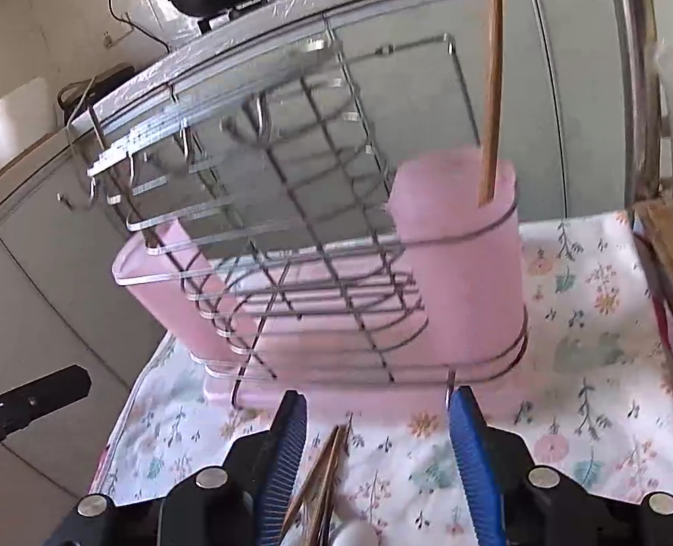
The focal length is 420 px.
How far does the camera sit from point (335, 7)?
2.209 feet

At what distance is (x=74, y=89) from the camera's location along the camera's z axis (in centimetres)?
107.7

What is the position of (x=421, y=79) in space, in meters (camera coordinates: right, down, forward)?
(0.156, -0.379, 0.738)

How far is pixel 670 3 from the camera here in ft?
1.540

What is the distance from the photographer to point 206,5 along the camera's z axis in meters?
0.891

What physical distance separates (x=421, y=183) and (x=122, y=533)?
0.176 meters

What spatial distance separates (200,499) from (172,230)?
0.779 feet

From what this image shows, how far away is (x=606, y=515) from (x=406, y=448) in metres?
0.220

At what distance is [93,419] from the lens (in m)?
0.911

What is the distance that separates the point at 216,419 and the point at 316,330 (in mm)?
131

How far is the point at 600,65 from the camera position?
24.25 inches

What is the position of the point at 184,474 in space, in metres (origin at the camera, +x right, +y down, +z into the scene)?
(-0.137, 0.173, 0.318)

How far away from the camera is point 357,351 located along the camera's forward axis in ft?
0.977

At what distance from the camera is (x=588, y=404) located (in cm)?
23.0

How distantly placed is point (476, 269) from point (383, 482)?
163 mm

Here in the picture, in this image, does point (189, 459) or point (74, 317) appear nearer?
point (189, 459)

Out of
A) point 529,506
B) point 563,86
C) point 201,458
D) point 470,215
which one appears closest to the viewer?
point 529,506

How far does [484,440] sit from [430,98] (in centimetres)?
78.8

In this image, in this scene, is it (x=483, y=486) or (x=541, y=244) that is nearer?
(x=483, y=486)

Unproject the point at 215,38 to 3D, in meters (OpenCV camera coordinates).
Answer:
(-0.260, -0.483, 0.740)

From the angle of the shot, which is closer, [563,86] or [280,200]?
[563,86]

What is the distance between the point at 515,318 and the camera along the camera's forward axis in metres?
0.213

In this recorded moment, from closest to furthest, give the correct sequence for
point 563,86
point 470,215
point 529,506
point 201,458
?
point 529,506
point 470,215
point 201,458
point 563,86
